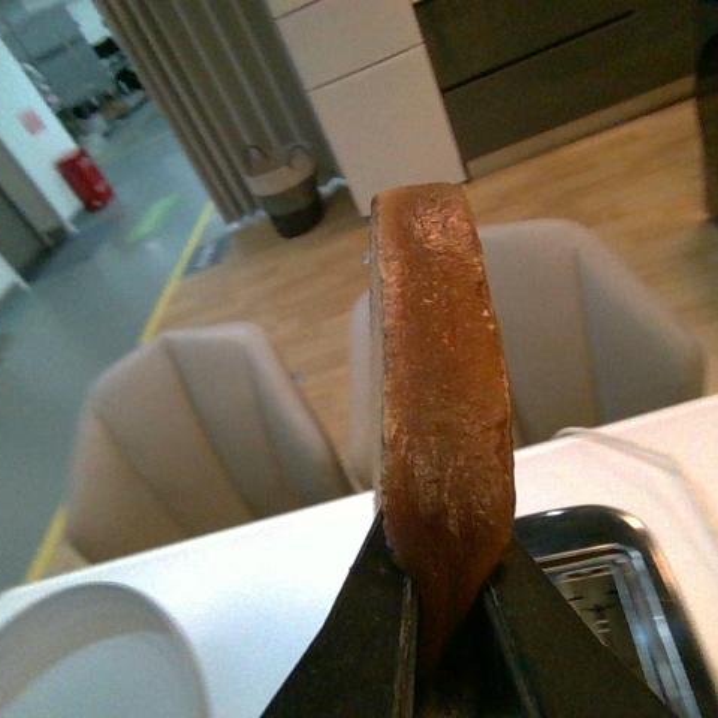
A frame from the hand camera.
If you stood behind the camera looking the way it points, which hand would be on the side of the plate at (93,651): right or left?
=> Left
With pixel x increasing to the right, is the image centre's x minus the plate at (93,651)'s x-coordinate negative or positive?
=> Positive
